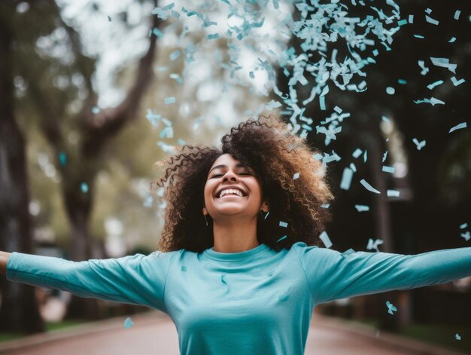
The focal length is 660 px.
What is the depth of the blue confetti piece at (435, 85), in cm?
310.2
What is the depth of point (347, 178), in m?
2.877
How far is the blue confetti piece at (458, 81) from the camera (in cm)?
305.5
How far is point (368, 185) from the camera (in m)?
2.919
